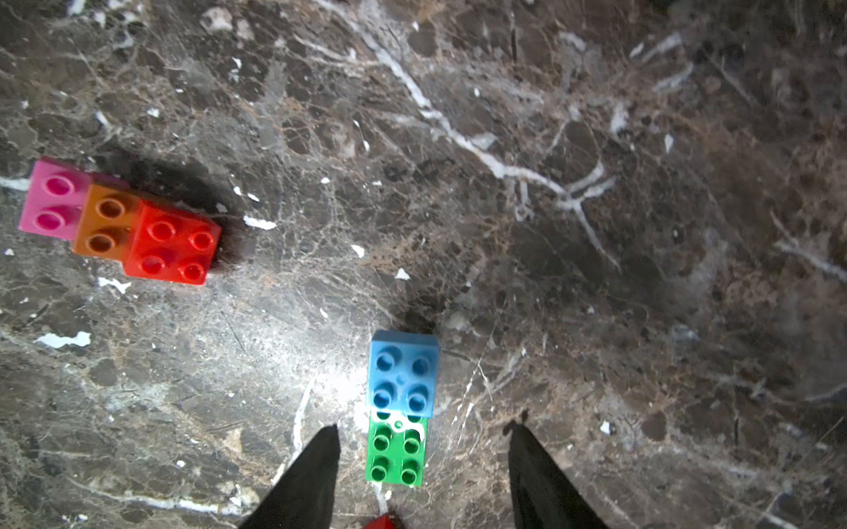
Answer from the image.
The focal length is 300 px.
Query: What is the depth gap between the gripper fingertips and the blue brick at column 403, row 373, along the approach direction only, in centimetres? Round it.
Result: 4 centimetres.
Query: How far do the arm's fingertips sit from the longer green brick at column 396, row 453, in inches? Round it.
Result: The fingertips are 3 inches from the longer green brick at column 396, row 453.
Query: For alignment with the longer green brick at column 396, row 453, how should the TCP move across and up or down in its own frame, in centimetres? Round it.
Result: To line the gripper up with the longer green brick at column 396, row 453 in its own frame, it should move 1 centimetre to the left and 6 centimetres down.
